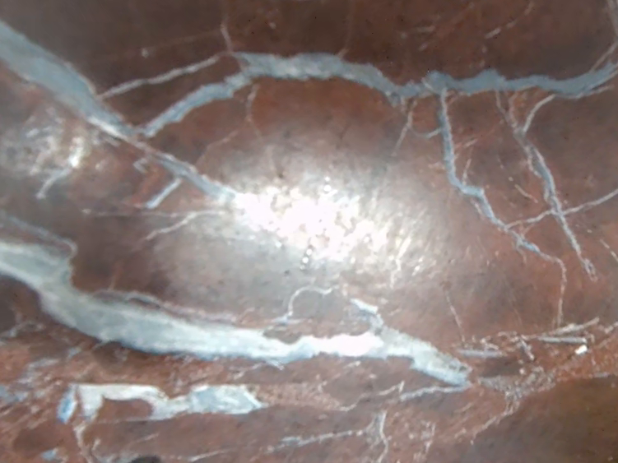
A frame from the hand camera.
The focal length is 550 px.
**Question:** Give me the range from the camera to the surface at [222, 441]. Report lengths in mm.
**Answer:** ~133 mm

**Question:** At what distance from the camera does the surface at [541, 421] appear in mm?
**Answer:** ~137 mm

**Question:** The surface at [207, 139] is how far from the camera in mm?
**Answer:** ~96 mm

**Question:** Which object has the greater depth, the surface at [105, 405] or the surface at [240, 147]?
**Answer:** the surface at [105, 405]

**Question:** depth from camera for the surface at [382, 180]
Report lengths in mm.
**Answer:** ~100 mm

**Question:** Range to the surface at [257, 343] in mm?
**Answer:** ~119 mm

**Question:** What's the straight distance from the surface at [105, 405] over to the surface at [207, 139] in mm?
**Answer:** ~59 mm

